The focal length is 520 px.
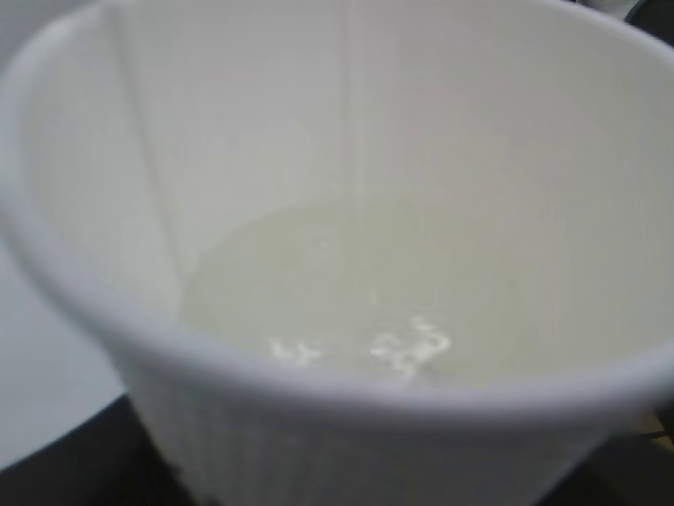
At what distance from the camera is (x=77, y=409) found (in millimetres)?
264

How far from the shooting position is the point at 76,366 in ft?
0.937

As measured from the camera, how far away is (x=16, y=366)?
0.284 metres

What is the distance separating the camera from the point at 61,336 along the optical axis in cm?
30.2

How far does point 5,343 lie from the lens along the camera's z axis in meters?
0.296

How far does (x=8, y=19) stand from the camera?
0.533m

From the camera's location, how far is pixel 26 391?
27.1 centimetres

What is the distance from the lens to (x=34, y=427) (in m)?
0.256
